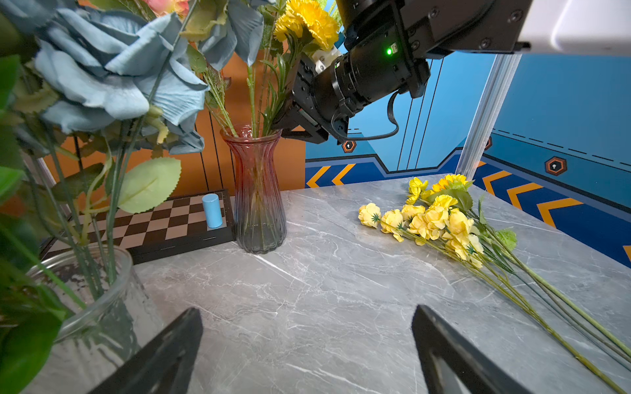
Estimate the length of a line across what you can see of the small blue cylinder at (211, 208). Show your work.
Actual size ≈ 6.4 cm
Endpoints: (209, 193), (215, 227)
Apparent size = sqrt((215 - 209)^2 + (227 - 193)^2) = 35 px
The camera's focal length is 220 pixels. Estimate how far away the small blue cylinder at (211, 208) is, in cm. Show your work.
Distance from the camera = focal length * actual size / apparent size = 220 * 6.4 / 35 = 40.2 cm
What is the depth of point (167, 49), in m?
0.145
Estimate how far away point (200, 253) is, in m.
0.427
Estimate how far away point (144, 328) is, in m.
0.155
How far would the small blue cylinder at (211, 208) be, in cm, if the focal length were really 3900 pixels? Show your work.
Distance from the camera = focal length * actual size / apparent size = 3900 * 6.4 / 35 = 713.1 cm
